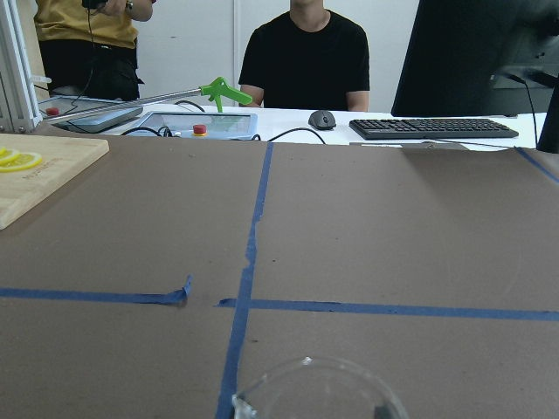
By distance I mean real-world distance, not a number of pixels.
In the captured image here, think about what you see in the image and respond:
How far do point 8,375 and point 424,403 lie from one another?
0.803 ft

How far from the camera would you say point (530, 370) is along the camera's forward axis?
25.8 cm

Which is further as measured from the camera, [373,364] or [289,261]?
[289,261]

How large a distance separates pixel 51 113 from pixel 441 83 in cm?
89.5

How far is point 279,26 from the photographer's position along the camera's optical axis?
1488 mm

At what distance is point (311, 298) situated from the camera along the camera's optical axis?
313mm

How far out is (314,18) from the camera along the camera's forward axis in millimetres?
1456

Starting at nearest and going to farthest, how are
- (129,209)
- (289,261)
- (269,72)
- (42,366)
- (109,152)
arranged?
(42,366) → (289,261) → (129,209) → (109,152) → (269,72)

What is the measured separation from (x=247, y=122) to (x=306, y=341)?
830mm

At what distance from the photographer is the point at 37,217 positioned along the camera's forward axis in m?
0.408

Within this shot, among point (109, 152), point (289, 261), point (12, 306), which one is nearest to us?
point (12, 306)

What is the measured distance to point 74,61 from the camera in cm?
158.7

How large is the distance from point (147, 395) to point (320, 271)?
0.169 meters

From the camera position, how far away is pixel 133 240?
37.7cm

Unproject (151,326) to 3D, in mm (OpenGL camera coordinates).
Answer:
(-89, -82, -278)

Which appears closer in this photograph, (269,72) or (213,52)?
(269,72)

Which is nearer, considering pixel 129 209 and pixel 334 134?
pixel 129 209

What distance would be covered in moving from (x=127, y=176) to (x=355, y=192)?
288mm

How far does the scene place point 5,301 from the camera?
29.5cm

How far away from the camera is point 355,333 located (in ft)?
0.920

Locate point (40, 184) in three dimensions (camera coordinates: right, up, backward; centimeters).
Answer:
(-26.0, 2.5, -43.8)

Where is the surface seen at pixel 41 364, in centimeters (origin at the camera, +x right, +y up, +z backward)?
(-14.6, -9.6, -24.6)

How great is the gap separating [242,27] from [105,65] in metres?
1.100
